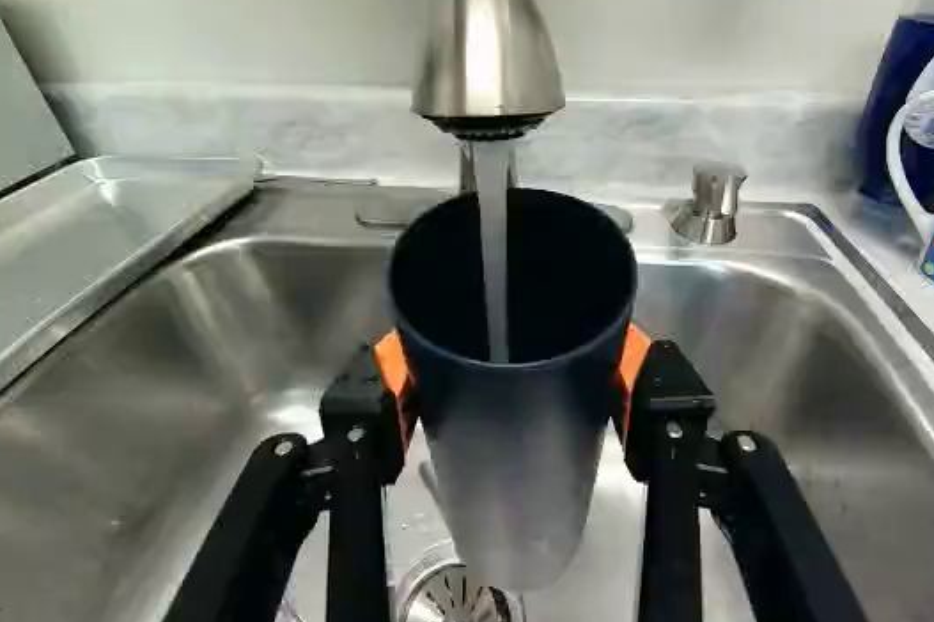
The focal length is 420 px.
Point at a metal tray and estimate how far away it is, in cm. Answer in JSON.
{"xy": [43, 231], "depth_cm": 40.8}
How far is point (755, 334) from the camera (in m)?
0.350
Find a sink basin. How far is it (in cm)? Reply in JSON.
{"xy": [75, 497], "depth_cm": 28.3}
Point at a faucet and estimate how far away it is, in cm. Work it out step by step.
Location: (704, 218)
Opposite edges: (700, 241), (714, 164)
Size in pixels = √((714 - 700)² + (241 - 164)²) = 78 px
Real size ≈ 6.7 cm
Depth = focal length · real size / size in pixels = 420 · 6.7 / 78 = 36.1 cm
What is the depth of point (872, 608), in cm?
23.4
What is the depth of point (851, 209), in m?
0.406
